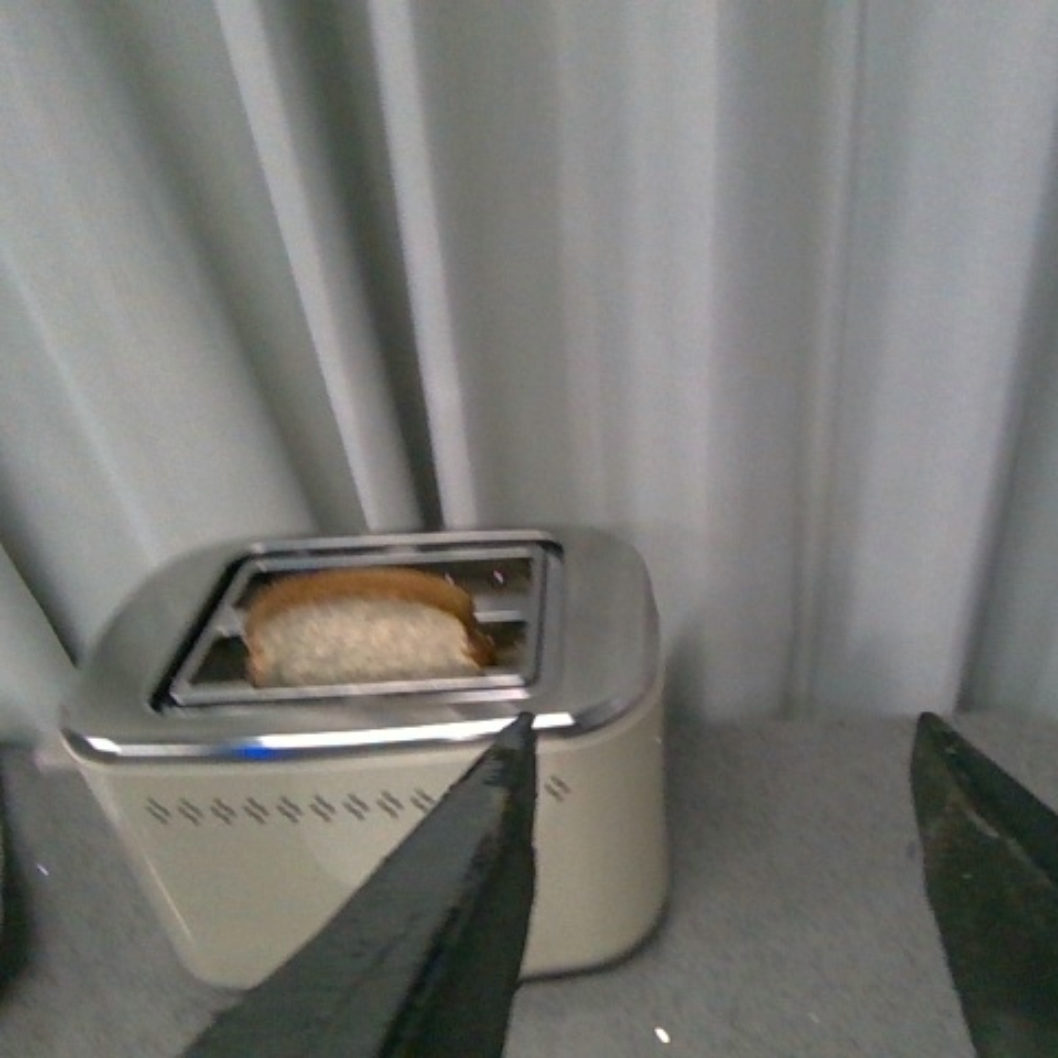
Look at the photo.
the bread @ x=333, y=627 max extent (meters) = 0.091
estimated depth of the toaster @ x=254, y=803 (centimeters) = 34.7
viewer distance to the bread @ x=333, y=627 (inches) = 13.7
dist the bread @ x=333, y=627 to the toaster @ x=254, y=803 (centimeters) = 7.7
